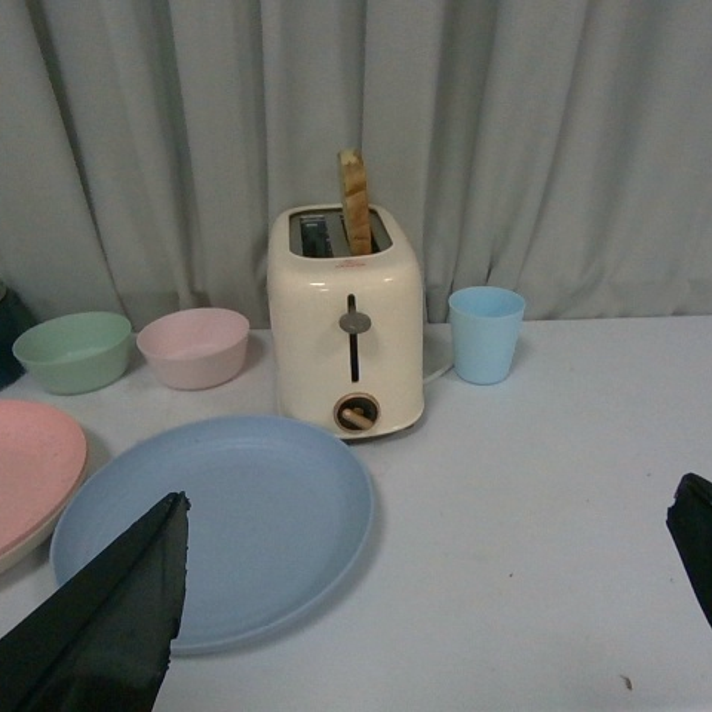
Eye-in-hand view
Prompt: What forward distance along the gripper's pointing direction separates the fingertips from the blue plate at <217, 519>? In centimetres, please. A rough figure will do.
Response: 26 cm.

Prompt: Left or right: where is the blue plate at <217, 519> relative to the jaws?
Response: Left.

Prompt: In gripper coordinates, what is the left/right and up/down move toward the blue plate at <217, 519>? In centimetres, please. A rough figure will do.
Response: Left 12 cm, down 26 cm.

